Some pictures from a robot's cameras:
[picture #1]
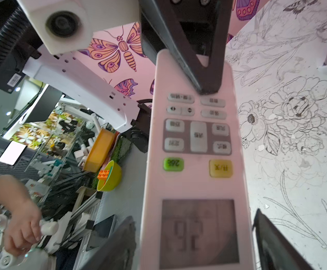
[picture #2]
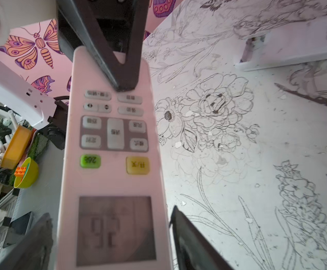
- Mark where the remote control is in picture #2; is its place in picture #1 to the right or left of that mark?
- right
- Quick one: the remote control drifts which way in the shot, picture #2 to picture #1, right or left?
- right
